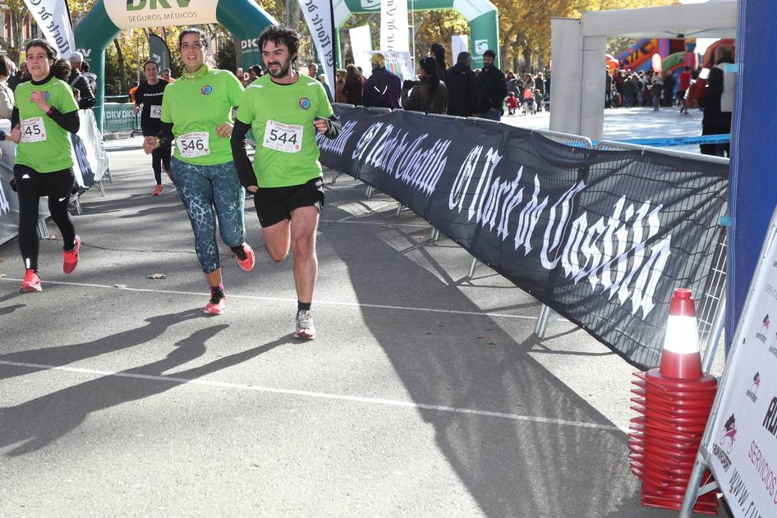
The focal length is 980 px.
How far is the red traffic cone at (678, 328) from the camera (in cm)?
351.4
